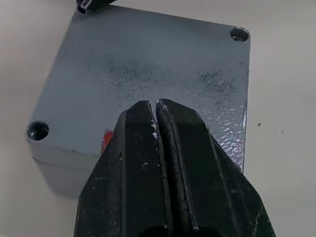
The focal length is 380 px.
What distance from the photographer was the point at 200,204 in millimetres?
62

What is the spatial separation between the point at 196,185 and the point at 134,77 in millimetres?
70

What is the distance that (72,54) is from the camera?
0.130m

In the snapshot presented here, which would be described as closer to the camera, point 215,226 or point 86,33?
point 215,226

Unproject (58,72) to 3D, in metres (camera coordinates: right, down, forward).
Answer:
(-0.034, -0.016, 0.125)

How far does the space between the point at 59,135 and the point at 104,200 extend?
5.5cm

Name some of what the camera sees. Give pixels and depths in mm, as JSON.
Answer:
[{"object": "lid", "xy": [146, 71], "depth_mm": 130}]

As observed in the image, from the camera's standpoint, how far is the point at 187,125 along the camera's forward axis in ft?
0.254

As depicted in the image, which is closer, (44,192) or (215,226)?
(215,226)

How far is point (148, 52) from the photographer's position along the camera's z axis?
13.4 cm

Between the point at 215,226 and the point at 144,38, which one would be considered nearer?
the point at 215,226

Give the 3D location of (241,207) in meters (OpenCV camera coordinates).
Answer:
(0.013, 0.014, 0.064)

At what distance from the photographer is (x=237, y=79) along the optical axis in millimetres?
131

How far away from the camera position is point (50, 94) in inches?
4.77

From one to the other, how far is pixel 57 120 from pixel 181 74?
4.5 centimetres

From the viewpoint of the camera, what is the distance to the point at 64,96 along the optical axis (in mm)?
121

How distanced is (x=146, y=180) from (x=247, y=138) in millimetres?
110

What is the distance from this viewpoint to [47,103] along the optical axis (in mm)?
119
